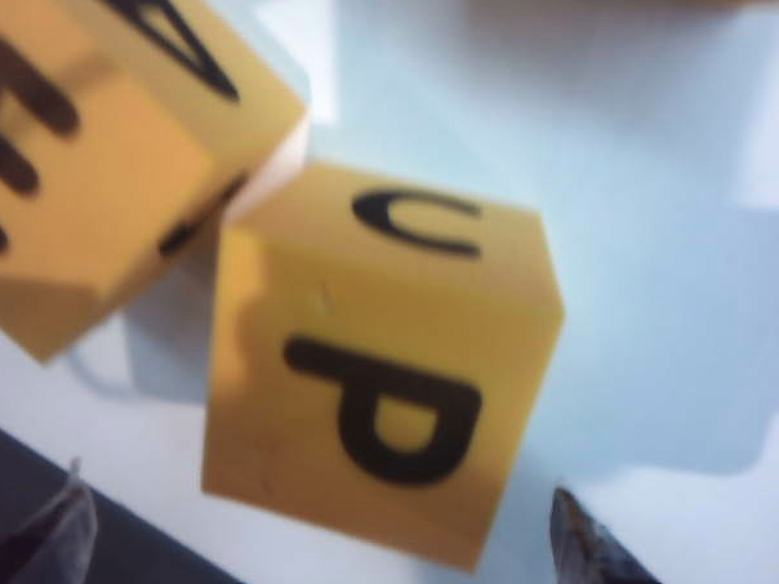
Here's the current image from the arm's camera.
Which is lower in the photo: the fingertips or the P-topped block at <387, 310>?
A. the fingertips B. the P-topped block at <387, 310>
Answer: A
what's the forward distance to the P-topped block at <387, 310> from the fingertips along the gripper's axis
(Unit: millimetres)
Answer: 10 millimetres
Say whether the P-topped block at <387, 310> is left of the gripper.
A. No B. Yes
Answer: A
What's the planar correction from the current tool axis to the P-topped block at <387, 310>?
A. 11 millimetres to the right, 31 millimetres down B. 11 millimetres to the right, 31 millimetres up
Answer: B
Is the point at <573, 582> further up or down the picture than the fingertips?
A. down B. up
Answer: A
